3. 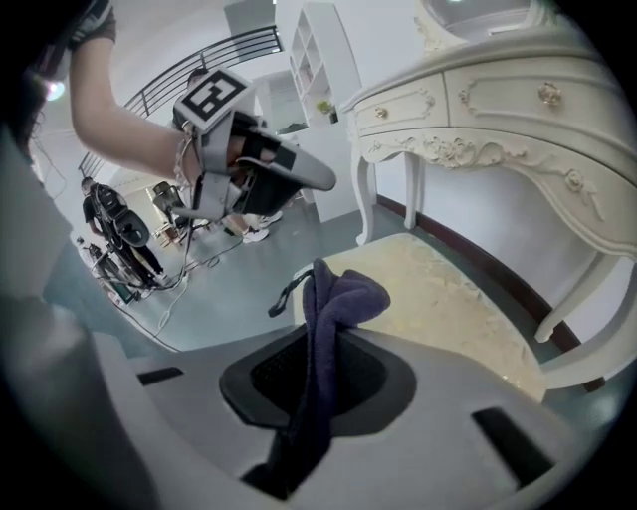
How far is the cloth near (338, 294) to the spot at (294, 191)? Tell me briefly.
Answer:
approx 13.5 centimeters
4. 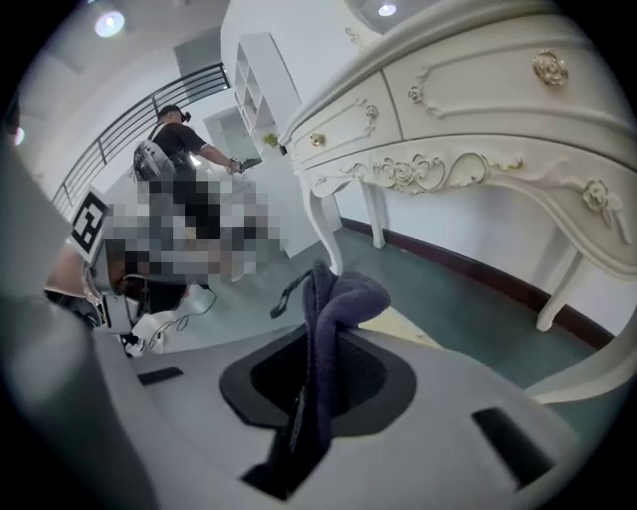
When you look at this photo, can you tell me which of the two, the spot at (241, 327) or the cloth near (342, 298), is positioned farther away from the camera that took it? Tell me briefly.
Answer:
The spot at (241, 327) is more distant.
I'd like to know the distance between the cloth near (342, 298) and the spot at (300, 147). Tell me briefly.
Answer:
Straight line: 46.7 centimeters.
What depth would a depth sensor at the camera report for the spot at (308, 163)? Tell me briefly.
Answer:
It's 42.9 centimeters away.
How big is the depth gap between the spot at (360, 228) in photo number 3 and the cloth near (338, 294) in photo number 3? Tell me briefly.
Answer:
100.7 centimeters more distance.
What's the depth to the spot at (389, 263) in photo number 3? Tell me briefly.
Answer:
It's about 21.6 centimeters away.
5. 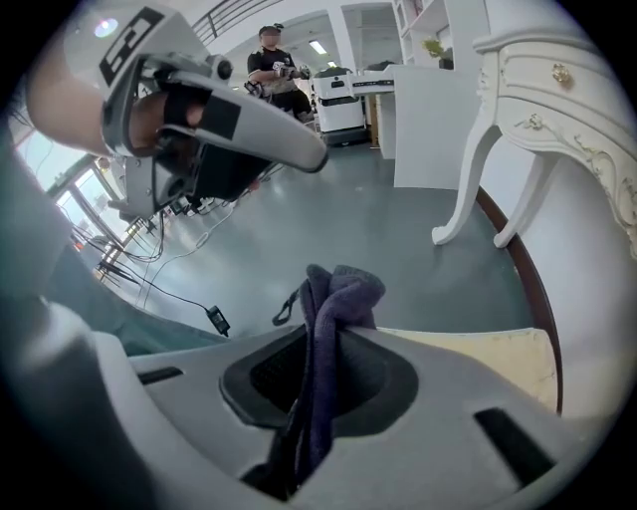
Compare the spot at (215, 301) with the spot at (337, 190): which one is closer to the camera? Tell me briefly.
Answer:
Closer: the spot at (215, 301)
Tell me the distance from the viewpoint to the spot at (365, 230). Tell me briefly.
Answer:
About 76.7 centimeters from the camera.
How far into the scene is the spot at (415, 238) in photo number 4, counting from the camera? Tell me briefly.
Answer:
Maybe 76.2 centimeters.
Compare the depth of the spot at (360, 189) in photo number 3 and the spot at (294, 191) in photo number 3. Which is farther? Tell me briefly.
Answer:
Looks like the spot at (360, 189) in photo number 3.
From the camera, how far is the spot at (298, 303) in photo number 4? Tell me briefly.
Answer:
The depth is 82.8 centimeters.
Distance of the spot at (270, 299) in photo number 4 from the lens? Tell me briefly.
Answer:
Depth: 92.9 centimeters.
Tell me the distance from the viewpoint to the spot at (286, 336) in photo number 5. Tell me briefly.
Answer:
Around 8.2 centimeters.
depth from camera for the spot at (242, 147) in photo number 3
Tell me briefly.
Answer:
It's about 12.1 centimeters away.
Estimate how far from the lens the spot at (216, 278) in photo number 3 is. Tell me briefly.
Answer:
The depth is 107.2 centimeters.
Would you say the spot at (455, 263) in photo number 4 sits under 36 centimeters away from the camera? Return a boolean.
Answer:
False
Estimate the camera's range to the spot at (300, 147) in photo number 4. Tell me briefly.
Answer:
Looks like 40.5 centimeters.
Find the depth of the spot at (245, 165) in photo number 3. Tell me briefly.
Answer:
The spot at (245, 165) in photo number 3 sits about 13.4 centimeters away.
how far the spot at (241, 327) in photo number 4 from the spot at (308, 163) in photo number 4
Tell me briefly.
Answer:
Estimated: 94.0 centimeters.
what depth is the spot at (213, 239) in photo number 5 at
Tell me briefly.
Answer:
Maybe 103.9 centimeters.
